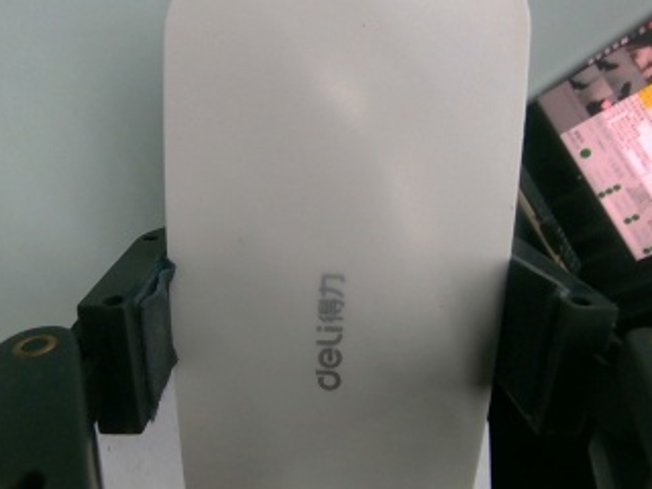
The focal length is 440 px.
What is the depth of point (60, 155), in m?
0.104
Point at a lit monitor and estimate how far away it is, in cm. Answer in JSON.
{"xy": [630, 174], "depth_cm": 110.4}
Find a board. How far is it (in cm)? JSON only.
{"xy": [11, 153], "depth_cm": 10.4}
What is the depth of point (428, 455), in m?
0.090
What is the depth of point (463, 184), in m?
0.079
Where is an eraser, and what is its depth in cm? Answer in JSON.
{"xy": [347, 204], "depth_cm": 8.1}
